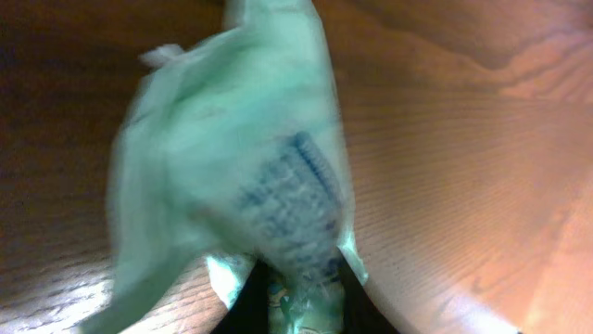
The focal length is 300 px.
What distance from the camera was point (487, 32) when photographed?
0.16 meters

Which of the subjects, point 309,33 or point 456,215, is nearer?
point 309,33

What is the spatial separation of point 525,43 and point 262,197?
0.692ft

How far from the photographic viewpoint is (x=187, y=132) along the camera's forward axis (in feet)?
0.26

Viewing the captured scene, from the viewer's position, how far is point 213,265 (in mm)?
99

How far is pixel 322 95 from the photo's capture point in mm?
105

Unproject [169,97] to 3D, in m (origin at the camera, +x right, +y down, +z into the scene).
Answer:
(-0.031, -0.017, 0.076)

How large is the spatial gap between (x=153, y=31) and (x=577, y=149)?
52.1cm

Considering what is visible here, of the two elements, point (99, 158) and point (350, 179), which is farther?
point (350, 179)

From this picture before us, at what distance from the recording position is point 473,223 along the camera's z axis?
24.3 cm

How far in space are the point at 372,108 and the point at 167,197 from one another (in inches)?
3.38

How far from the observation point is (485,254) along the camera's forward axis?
294mm

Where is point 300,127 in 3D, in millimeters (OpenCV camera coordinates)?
(2, -13, 101)

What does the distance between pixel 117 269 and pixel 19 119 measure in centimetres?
4.4

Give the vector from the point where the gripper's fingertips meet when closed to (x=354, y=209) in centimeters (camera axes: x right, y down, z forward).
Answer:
(2.8, -1.5, 4.4)

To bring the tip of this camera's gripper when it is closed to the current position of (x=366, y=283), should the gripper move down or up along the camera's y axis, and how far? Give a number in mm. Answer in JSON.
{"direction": "down", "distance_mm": 31}

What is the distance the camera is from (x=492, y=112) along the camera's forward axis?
0.648 ft

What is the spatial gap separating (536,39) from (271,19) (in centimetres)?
21.1

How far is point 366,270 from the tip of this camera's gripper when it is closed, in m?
0.08

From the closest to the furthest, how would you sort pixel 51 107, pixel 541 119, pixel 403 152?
pixel 51 107 < pixel 403 152 < pixel 541 119

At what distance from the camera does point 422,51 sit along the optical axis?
132 millimetres

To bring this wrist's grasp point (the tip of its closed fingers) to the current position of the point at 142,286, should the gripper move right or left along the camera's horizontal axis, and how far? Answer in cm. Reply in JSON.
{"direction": "left", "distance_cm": 4.5}

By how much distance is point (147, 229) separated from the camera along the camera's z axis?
8.3cm

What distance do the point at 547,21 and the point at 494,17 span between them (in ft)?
0.26

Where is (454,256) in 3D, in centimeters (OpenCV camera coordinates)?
(12.9, 7.3, 24.1)

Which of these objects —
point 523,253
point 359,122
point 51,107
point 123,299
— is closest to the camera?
point 51,107

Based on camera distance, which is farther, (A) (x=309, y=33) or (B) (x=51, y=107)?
(A) (x=309, y=33)
